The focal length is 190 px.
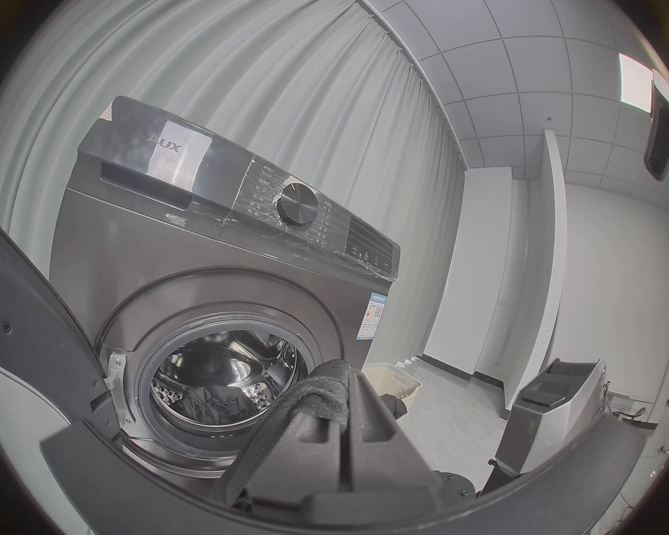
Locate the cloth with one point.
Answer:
(309,398)

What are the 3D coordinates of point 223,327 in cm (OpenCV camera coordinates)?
(-15.3, 8.2, 23.1)

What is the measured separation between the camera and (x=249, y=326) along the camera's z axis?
25.5 centimetres

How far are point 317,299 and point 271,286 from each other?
86mm

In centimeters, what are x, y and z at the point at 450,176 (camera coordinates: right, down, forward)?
(144.2, -115.0, 199.4)

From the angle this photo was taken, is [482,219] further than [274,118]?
Yes

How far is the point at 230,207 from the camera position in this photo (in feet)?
0.669

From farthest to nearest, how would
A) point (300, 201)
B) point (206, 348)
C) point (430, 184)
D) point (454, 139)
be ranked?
point (454, 139)
point (430, 184)
point (206, 348)
point (300, 201)

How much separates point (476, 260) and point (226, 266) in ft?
9.062

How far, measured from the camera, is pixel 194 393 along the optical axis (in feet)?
1.214

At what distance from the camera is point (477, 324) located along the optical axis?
1.921m

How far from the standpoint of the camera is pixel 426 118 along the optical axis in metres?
1.510

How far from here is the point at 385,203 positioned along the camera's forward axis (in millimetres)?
1240

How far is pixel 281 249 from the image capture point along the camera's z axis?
0.262 m

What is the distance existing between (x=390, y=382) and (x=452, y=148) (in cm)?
282.4

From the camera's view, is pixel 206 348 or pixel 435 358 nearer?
pixel 206 348

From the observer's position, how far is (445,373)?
6.341ft

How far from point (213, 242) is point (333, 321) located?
24.9 cm
